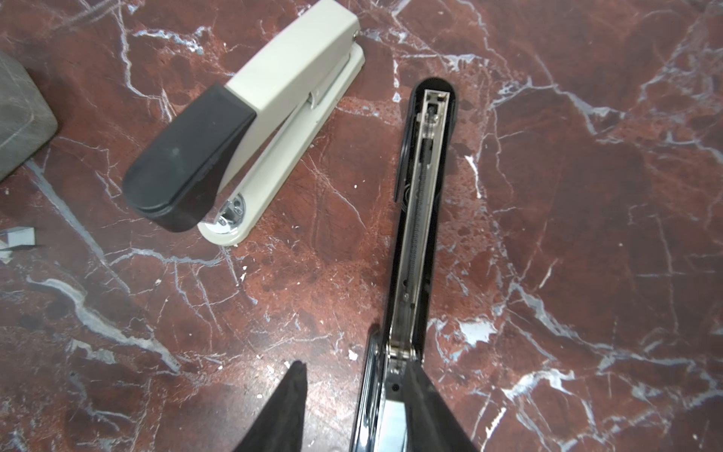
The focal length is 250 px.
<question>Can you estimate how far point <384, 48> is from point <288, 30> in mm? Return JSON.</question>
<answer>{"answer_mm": 71}</answer>
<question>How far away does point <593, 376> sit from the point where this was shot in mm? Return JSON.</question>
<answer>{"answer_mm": 151}</answer>
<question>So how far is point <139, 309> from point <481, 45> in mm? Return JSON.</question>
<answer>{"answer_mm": 283}</answer>
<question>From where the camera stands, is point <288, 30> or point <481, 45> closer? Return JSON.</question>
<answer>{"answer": "point <288, 30>"}</answer>
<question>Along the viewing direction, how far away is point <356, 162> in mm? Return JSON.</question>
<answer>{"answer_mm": 169}</answer>
